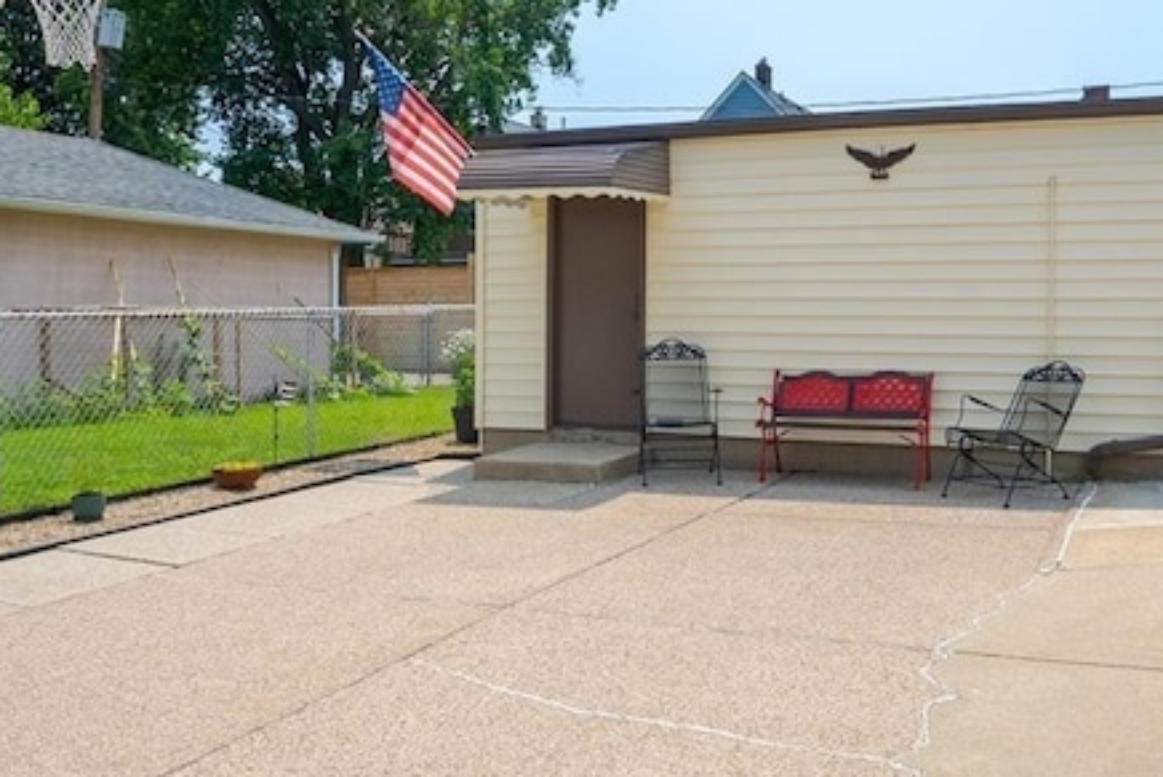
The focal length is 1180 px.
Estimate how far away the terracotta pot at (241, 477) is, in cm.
868.0
